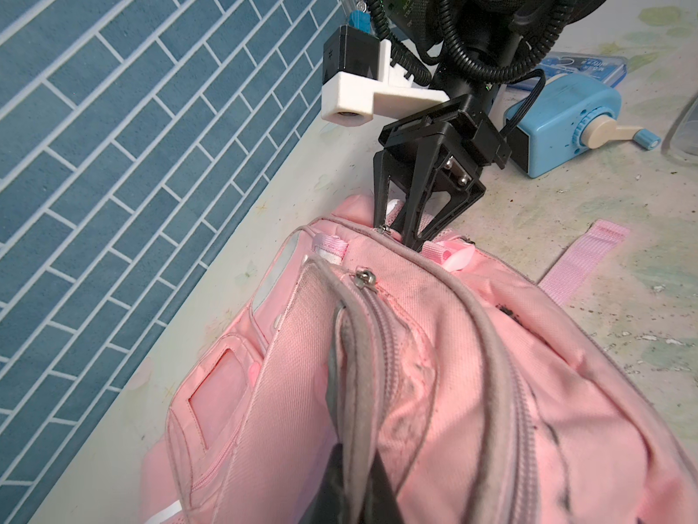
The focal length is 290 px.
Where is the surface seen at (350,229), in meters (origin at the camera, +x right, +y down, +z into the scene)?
(0.001, -0.021, 0.222)

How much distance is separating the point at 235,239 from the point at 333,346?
0.496 meters

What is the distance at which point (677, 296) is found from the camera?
214mm

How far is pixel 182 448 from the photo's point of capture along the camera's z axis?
28.0cm

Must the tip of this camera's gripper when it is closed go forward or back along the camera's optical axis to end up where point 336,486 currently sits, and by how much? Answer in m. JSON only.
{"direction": "back", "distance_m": 0.020}

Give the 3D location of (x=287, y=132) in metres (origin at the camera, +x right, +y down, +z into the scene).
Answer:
(-0.135, -0.260, 0.667)

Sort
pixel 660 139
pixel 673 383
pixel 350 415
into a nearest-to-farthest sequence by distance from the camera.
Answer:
1. pixel 350 415
2. pixel 673 383
3. pixel 660 139

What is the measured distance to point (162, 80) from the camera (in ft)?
1.590

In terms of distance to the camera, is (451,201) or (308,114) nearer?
(451,201)

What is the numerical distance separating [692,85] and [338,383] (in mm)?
447

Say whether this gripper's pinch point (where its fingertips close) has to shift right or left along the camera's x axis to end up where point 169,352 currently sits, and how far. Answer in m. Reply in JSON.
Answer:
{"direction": "left", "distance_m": 0.290}

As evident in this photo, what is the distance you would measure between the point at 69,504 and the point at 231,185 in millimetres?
526

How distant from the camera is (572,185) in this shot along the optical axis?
0.302m

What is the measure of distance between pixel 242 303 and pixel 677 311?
47.3 centimetres

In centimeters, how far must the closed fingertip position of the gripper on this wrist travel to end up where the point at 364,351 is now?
3.1

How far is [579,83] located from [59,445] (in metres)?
0.826

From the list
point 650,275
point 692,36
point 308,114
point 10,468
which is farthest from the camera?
point 308,114

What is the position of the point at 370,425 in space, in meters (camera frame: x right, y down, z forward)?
(0.006, 0.045, 0.083)

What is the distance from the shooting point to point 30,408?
0.422 m

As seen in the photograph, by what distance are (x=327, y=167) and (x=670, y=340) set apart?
481 millimetres

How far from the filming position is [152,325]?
529 millimetres

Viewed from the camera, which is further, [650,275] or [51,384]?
[51,384]

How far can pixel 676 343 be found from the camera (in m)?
0.200

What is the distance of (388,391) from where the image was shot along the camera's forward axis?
0.319 ft

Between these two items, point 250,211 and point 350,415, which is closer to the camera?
point 350,415

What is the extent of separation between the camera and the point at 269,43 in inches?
23.84

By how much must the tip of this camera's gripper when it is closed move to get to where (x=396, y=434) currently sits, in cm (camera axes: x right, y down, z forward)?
(1.6, -0.5, 0.3)
